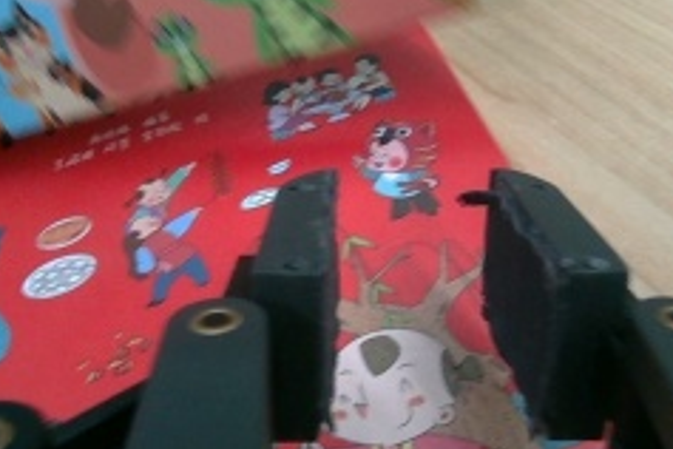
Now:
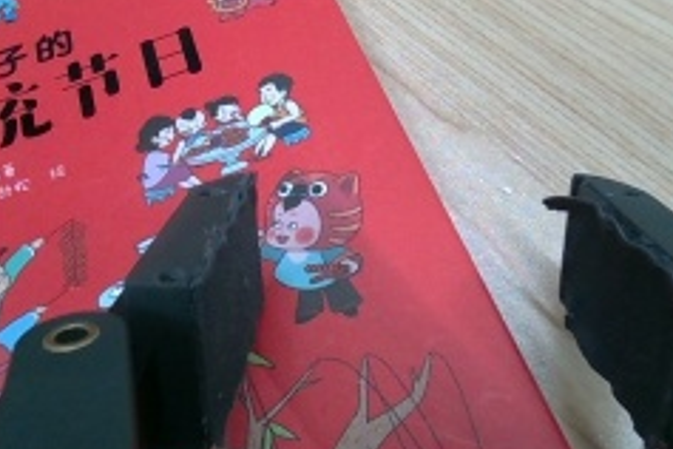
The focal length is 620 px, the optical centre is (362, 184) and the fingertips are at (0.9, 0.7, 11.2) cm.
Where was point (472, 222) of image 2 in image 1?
[518, 161]
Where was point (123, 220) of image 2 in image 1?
[256, 151]
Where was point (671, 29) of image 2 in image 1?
[668, 33]
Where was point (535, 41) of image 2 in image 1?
[563, 39]
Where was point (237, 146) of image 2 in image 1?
[340, 102]
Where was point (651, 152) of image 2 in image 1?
[653, 118]
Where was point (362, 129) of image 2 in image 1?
[434, 94]
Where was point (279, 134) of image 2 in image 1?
[372, 95]
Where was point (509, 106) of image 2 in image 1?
[544, 85]
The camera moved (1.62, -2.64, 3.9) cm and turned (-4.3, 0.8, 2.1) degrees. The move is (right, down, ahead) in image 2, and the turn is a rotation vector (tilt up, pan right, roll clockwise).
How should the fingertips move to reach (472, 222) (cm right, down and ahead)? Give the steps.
In image 1: (518, 161)
Lens distortion: small
Without the rotation = (518, 161) rotated by (4.3, -0.8, -2.1) degrees = (508, 109)
Shift in y = 109 - 222 = -113 px
Pixels from centre = 109 - 184 = -75 px
Depth = (focal length · move down - pixels from centre · move ahead) / shift = (620 · (-2.64) - (-75) · 3.9) / (-113) = (-1636.8 - (-292.5)) / (-113) = -1344.3 / (-113) = 11.9 cm
Right of the camera = (x - centre x) · depth / focal length = (472 - 362) · 11.9 / 620 = 2.1 cm
Down from the camera = (y - centre y) · depth / focal length = (222 - 184) · 11.9 / 620 = 0.7 cm
Offset = (right, down, depth) - fingertips = (2.1, 0.7, 11.9) - (0.9, 0.7, 11.2) = (1.2, 0.0, 0.7) cm
Would closing now pinch that exact spot? maybe
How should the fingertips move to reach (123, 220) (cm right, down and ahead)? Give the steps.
In image 1: (256, 151)
Lens distortion: small
Without the rotation = (256, 151) rotated by (4.3, -0.8, -2.1) degrees = (244, 108)
Shift in x = 244 - 123 = 121 px
Pixels from centre = 244 - 362 = -118 px
Depth = (focal length · move right - pixels from centre · move ahead) / shift = (620 · 1.62 - (-118) · 3.9) / 121 = (1004.4 - (-460.2)) / 121 = 1464.6 / 121 = 12.1 cm
Right of the camera = (x - centre x) · depth / focal length = (123 - 362) · 12.1 / 620 = -4.7 cm
Down from the camera = (y - centre y) · depth / focal length = (220 - 184) · 12.1 / 620 = 0.7 cm
Offset = (right, down, depth) - fingertips = (-4.7, 0.7, 12.1) - (0.9, 0.7, 11.2) = (-5.6, 0.0, 0.9) cm
Would closing now pinch that exact spot? no
